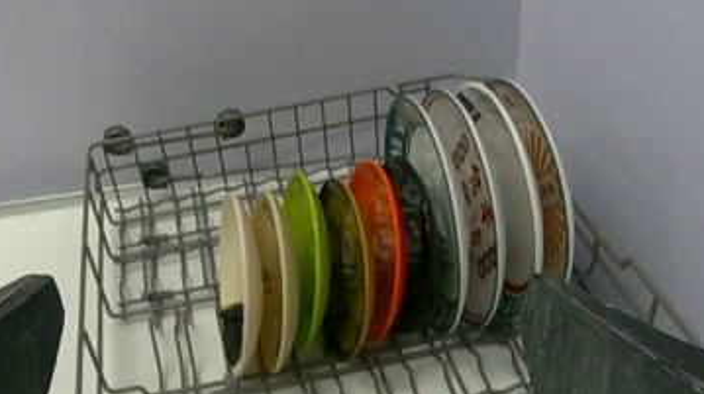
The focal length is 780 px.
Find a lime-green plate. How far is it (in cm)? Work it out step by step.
Pixel: (306, 224)
Opposite edges: (300, 172), (317, 336)
Size in the image = √((317 − 300)² + (336 − 172)²) = 165 px
Physical size ≈ 13.0 cm
Distance = focal length × physical size ÷ size in the image = 780 × 13.0 ÷ 165 = 61.5 cm
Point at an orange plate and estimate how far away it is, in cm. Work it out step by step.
Pixel: (373, 189)
Opposite edges: (371, 160), (391, 328)
Size in the image = √((391 − 371)² + (328 − 160)²) = 169 px
Physical size ≈ 13.3 cm
Distance = focal length × physical size ÷ size in the image = 780 × 13.3 ÷ 169 = 61.4 cm
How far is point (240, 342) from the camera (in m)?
0.64
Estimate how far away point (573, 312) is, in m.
0.12
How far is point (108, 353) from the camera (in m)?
0.69
